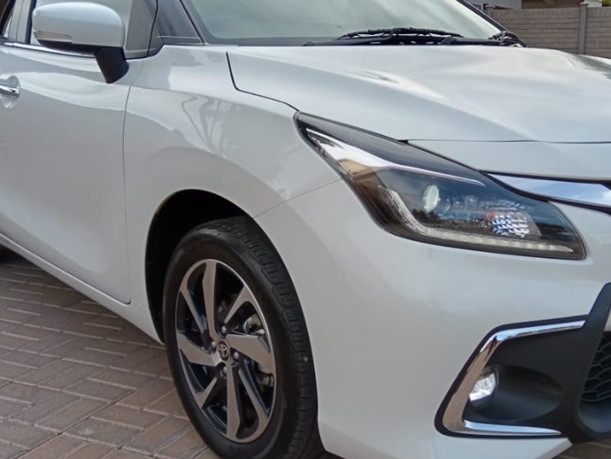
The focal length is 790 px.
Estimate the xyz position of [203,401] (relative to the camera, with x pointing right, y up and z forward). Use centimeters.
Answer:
(-31, -52, 243)

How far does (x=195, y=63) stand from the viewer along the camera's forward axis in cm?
232

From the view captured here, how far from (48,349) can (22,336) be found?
23cm

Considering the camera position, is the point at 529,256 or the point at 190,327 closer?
the point at 529,256

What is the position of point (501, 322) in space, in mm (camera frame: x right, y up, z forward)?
(424, -202, 1681)

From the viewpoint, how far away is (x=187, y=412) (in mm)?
2523

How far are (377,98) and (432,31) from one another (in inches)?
42.4

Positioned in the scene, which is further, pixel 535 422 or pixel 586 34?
pixel 586 34

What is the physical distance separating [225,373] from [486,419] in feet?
2.71

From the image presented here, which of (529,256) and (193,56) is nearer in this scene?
(529,256)

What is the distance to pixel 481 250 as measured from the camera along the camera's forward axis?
170 cm

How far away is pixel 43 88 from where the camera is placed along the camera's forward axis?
3.03 m

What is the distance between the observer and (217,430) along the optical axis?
239 cm

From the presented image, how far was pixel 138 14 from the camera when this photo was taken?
2.64 metres

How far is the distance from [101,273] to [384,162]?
138 cm

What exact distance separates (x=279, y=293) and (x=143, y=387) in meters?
1.21

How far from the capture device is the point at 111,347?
3378 millimetres

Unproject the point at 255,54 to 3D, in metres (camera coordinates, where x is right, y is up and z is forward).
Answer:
(-0.14, 0.50, 2.26)

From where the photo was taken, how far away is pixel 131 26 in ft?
8.67

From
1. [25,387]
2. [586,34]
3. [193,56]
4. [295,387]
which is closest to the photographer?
[295,387]

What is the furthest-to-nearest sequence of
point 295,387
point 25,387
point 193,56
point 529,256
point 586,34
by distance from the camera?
point 586,34 → point 25,387 → point 193,56 → point 295,387 → point 529,256

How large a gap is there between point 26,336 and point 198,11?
1.78 meters

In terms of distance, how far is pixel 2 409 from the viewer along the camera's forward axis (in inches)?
112
